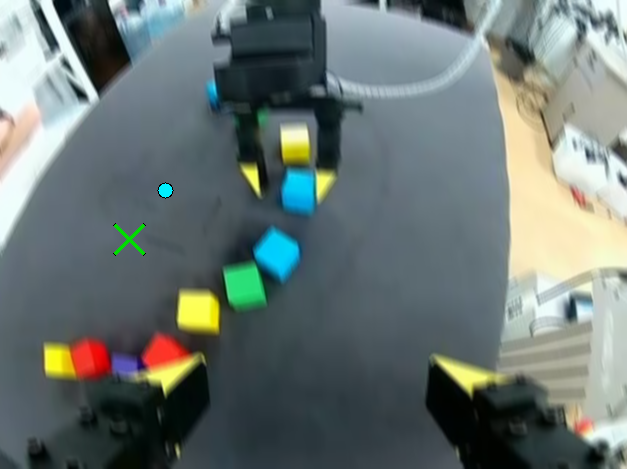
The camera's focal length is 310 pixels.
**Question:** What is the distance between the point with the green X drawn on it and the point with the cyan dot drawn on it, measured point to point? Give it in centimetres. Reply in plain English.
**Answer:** In the real scene, the point with the green X drawn on it and the point with the cyan dot drawn on it are separated by 7.2 cm, point to point.

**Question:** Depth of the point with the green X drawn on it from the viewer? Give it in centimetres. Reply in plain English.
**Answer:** Along the camera's viewing axis, the point with the green X drawn on it is 30.1 cm out.

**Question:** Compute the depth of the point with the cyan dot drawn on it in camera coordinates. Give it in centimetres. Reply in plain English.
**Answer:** The point with the cyan dot drawn on it appears at a camera distance of 32.9 cm.

